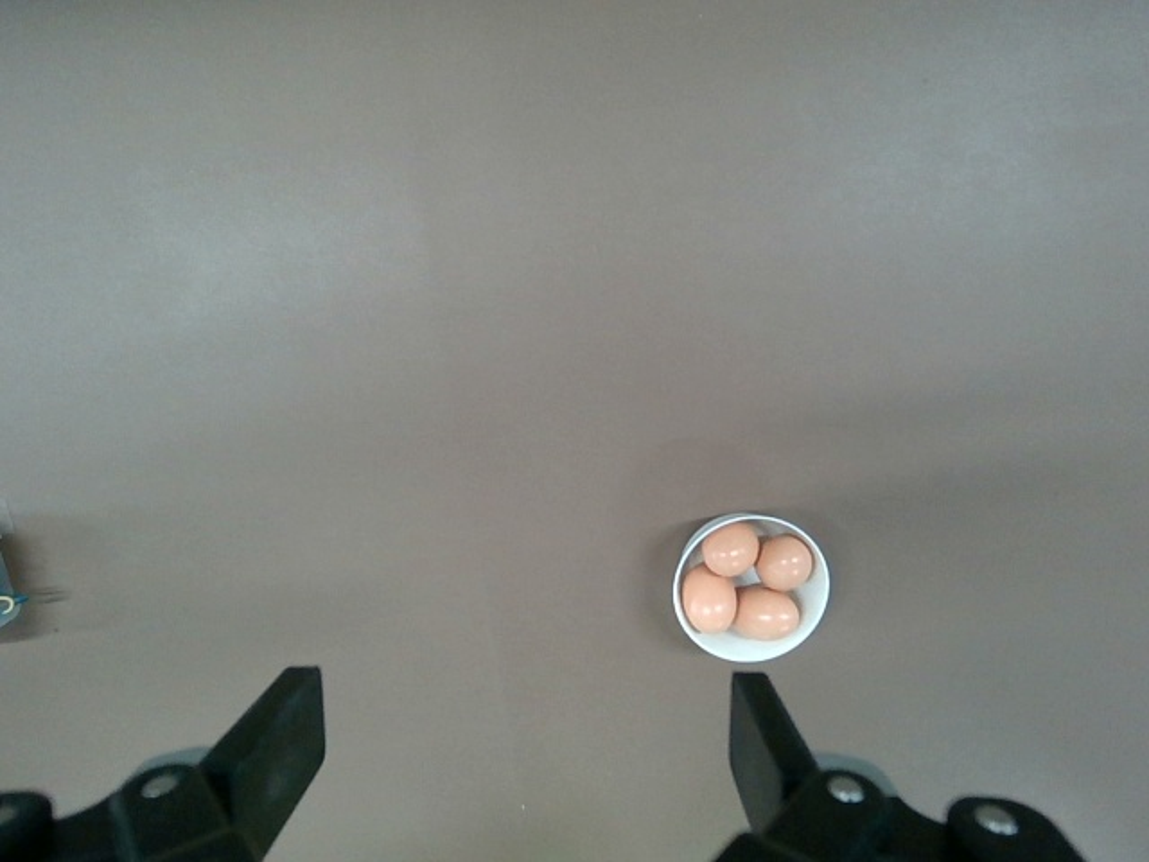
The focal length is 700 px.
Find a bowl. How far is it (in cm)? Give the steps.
Position in the image: (727, 645)
Edges: (751, 514), (751, 661)
Size in the image = 661 - 514 = 147 px
Physical size ≈ 11.2 cm
Distance = focal length * physical size / size in the image = 700 * 11.2 / 147 = 53.3 cm
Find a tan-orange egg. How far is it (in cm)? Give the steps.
Position in the image: (767, 611)
Edges: (736, 609), (800, 618)
Size in the image = sqrt((800 - 736)^2 + (618 - 609)^2) = 65 px
Physical size ≈ 4.7 cm
Distance = focal length * physical size / size in the image = 700 * 4.7 / 65 = 50.6 cm
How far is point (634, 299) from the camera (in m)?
0.53
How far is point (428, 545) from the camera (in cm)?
56.7
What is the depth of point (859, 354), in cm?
53.5
